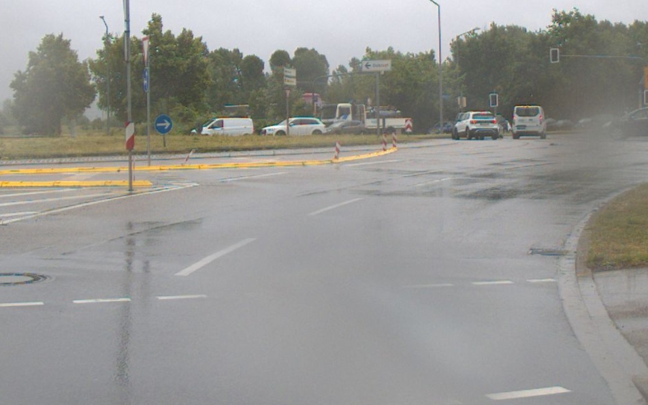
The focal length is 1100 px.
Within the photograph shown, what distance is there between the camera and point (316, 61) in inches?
1789

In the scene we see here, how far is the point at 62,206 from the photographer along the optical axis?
1752 centimetres

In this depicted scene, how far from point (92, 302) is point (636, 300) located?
4.37m

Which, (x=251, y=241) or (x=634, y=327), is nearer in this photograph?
(x=634, y=327)

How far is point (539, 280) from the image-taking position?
10294mm

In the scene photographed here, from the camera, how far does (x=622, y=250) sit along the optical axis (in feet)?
38.2

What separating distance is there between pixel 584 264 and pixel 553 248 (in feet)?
6.38

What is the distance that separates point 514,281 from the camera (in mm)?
10176

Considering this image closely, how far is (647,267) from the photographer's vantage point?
10904mm

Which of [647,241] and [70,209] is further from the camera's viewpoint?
[70,209]

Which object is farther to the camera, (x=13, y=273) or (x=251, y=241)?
(x=251, y=241)

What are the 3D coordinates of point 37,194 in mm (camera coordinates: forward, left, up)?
(20011, 5204, 145)

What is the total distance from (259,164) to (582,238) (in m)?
17.0

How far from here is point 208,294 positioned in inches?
361

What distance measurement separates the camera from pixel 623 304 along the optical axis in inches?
346

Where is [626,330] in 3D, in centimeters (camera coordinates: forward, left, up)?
(793, -216, -87)

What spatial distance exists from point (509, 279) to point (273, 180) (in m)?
13.4

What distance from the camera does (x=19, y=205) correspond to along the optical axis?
17.8 m

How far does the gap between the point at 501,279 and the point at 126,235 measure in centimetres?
1175

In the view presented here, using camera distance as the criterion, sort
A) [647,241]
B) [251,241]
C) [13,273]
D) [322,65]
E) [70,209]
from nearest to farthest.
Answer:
[13,273] < [647,241] < [251,241] < [70,209] < [322,65]

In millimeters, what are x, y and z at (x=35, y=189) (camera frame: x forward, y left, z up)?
(21098, 5536, 246)

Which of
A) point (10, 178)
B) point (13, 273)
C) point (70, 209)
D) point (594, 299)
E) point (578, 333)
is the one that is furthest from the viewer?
point (10, 178)

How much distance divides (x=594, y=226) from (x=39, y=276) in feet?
22.0
